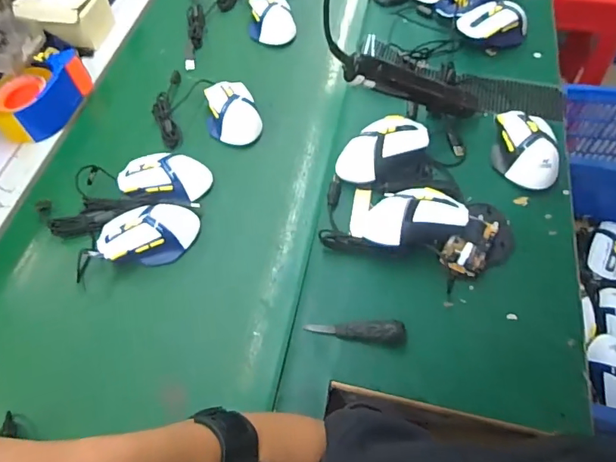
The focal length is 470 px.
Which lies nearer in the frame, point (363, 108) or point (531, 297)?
point (531, 297)

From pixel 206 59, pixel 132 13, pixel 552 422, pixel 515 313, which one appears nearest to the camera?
pixel 552 422

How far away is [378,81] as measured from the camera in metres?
0.626

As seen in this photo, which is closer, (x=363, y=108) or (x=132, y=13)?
(x=363, y=108)

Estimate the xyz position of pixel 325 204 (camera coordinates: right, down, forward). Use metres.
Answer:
(0.021, -0.034, 0.600)

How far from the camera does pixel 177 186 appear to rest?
59.7 centimetres

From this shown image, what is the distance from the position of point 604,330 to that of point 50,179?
85.4cm

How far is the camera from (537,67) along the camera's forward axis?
762mm

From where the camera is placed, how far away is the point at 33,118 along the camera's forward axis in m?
0.649

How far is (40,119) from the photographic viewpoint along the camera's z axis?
0.658 meters

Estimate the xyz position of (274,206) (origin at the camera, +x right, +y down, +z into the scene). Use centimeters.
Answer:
(-4.4, -3.2, 61.3)

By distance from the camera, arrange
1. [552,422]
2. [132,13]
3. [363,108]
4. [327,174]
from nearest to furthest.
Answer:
[552,422], [327,174], [363,108], [132,13]

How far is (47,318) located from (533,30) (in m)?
0.825

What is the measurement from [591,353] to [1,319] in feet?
2.625

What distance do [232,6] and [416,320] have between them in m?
0.662

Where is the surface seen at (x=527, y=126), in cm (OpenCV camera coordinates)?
(27.9, -13.3, 62.4)

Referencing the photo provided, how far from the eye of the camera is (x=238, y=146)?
0.665 m

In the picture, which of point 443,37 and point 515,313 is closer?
point 515,313

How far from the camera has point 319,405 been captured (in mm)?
475

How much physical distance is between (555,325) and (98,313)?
0.508m

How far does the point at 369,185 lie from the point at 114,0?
25.29 inches

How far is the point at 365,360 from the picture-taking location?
500mm

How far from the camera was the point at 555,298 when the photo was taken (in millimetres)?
529
